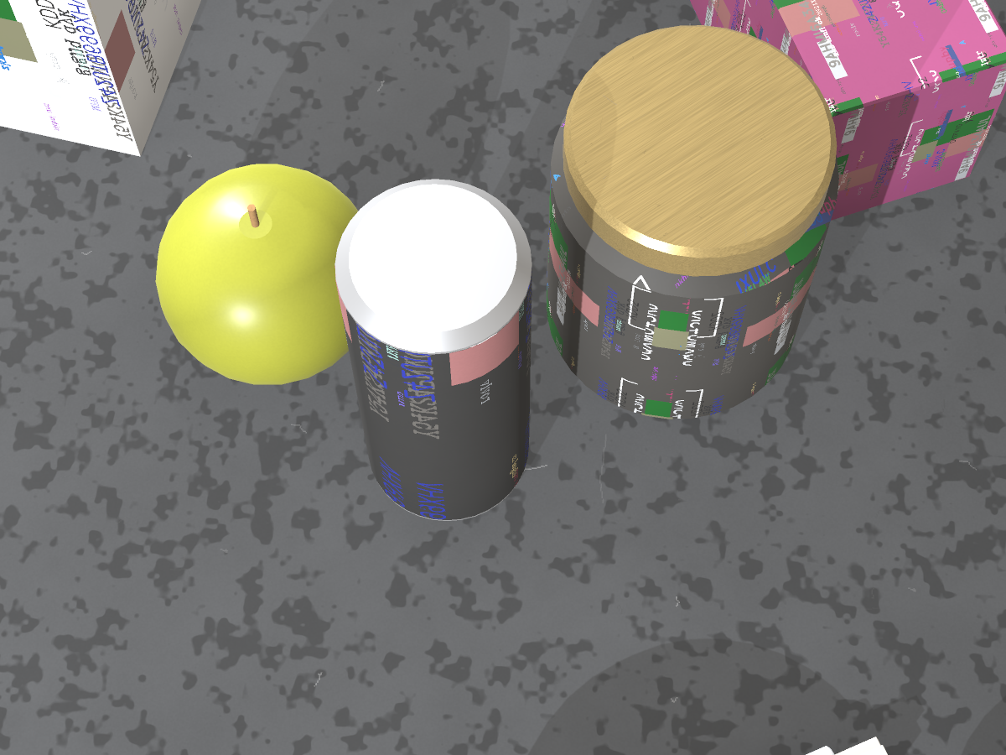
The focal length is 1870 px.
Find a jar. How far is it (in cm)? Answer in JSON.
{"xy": [687, 219], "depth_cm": 52.7}
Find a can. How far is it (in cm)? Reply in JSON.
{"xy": [439, 344], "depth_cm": 49.0}
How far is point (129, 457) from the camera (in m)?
0.620
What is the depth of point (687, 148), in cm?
53.7
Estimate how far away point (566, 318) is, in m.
0.599
